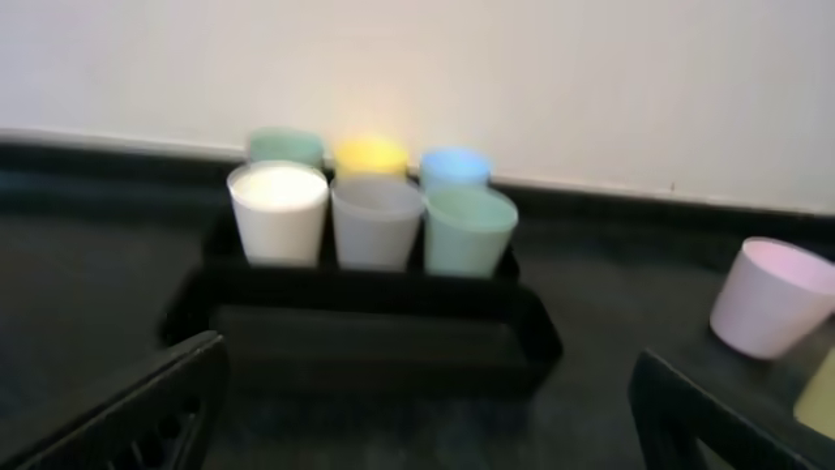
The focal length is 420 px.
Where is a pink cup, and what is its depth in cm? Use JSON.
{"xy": [776, 294], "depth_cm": 33.0}
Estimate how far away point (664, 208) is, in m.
0.52
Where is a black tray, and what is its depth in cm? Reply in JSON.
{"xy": [365, 332], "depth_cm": 33.0}
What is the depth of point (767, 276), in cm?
33.1
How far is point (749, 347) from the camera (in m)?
0.37
